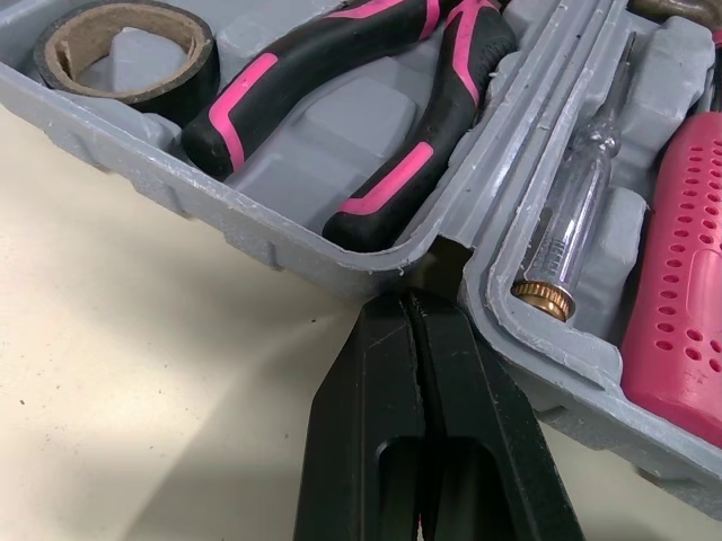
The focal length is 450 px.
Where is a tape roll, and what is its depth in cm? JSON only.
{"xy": [125, 44], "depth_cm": 11.6}
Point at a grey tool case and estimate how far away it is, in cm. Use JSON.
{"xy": [181, 187], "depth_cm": 9.3}
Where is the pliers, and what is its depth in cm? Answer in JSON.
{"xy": [337, 68], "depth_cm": 12.5}
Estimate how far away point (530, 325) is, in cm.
8.3
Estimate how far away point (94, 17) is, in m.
0.118
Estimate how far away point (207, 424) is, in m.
0.088
